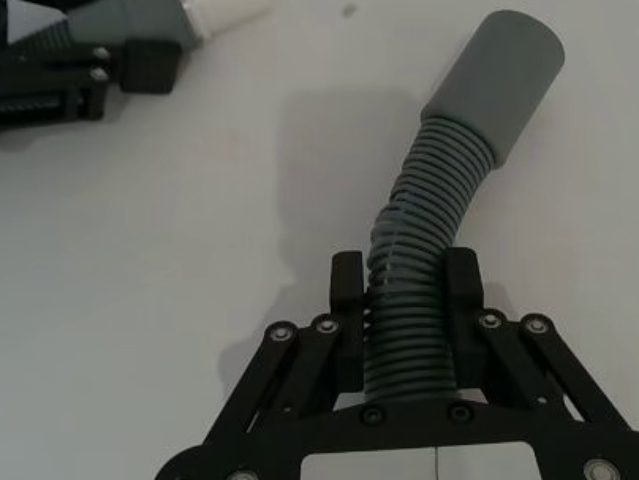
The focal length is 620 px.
> Verify: the surface at column 400, row 43 has smaller depth from the camera than the surface at column 465, row 99.
(1) Yes (2) No
(2) No
> what depth is the wide grey cuff @ column 500, row 78 at
(1) 16.2 cm (2) 70.1 cm (3) 145.9 cm (4) 33.7 cm
(1) 16.2 cm
> Of the surface at column 361, row 309 and the surface at column 41, row 293, which lies nearer to the camera?
(1) the surface at column 361, row 309 (2) the surface at column 41, row 293
(1) the surface at column 361, row 309
